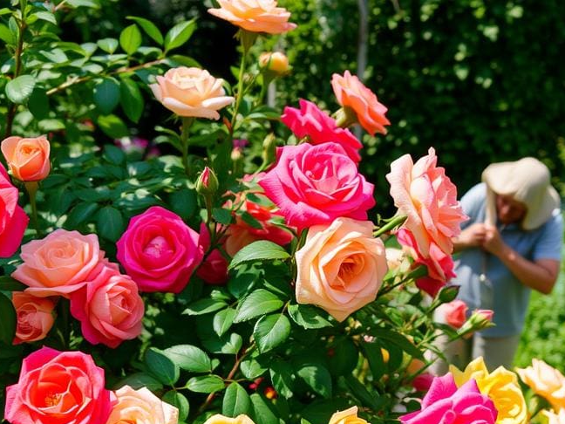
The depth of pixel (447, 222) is 2.61 metres.
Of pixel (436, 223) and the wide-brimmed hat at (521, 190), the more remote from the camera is the wide-brimmed hat at (521, 190).
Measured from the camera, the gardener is 4.62 metres away.
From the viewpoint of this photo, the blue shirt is 4.82 metres away.
